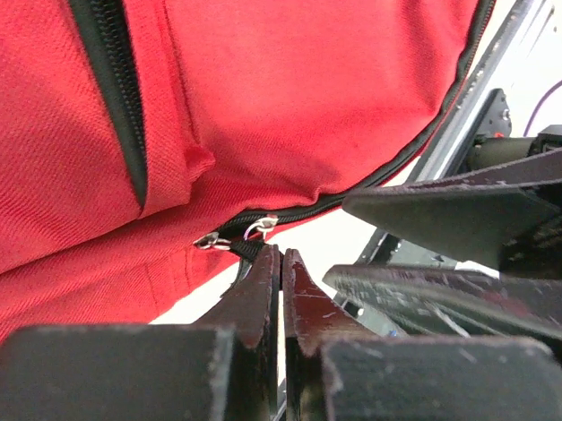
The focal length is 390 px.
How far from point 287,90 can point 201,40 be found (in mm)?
47

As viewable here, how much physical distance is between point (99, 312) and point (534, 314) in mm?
163

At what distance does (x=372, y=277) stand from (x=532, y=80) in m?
0.557

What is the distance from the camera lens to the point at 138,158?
0.139m

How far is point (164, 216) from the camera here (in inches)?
6.35

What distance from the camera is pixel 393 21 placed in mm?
198

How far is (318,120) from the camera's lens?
0.653 ft

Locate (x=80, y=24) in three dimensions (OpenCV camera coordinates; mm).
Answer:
(-59, -55, 113)

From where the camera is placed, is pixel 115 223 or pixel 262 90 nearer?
pixel 115 223

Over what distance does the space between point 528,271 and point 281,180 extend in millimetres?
115

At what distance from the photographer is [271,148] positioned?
0.623ft

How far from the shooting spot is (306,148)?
198mm

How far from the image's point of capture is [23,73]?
4.34 inches

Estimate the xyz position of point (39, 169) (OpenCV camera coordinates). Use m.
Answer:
(-0.078, -0.013, 0.124)

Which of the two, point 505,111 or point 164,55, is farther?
point 505,111

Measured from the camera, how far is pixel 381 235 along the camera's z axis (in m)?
0.355

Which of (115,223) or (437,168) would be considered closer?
(115,223)

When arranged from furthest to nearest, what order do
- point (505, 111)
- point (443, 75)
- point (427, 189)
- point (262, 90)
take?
point (505, 111) → point (443, 75) → point (262, 90) → point (427, 189)

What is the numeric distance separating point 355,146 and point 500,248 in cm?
8.7

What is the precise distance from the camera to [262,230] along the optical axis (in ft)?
0.598

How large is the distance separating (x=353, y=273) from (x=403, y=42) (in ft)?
0.445

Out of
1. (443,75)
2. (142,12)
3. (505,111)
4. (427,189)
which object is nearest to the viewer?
(142,12)

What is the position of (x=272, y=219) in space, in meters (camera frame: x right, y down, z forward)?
(-0.004, 0.004, 0.184)
